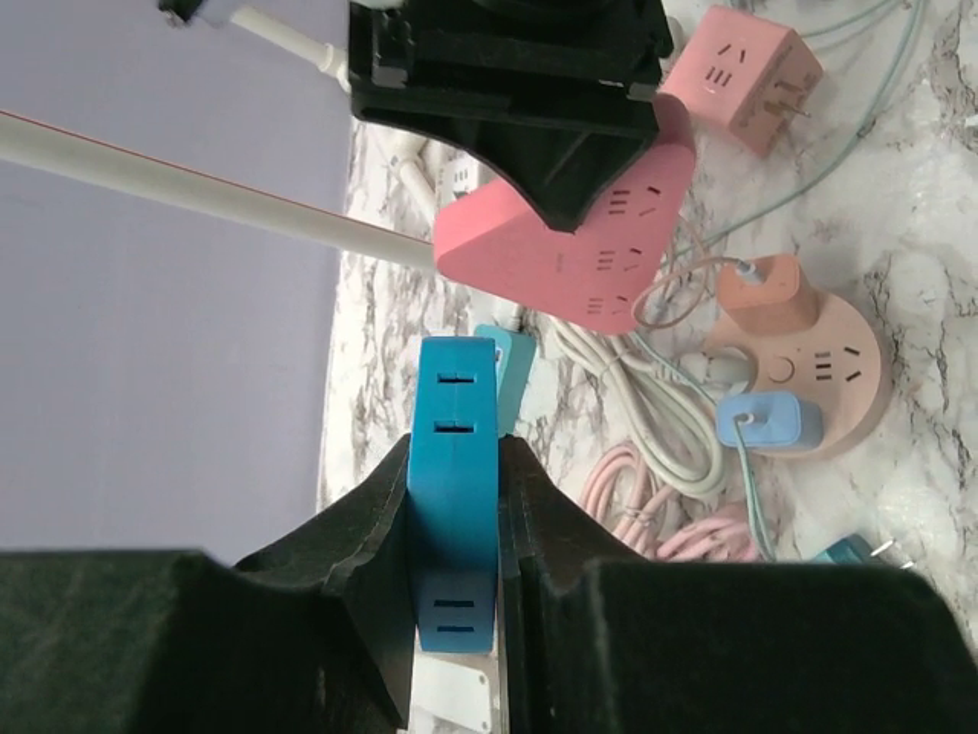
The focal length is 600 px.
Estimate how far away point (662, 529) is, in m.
0.389
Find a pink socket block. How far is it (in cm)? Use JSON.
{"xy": [744, 72], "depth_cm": 34.2}
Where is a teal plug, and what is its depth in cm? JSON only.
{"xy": [514, 344], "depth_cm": 50.1}
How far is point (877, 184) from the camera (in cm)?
34.3
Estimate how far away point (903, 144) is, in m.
0.335
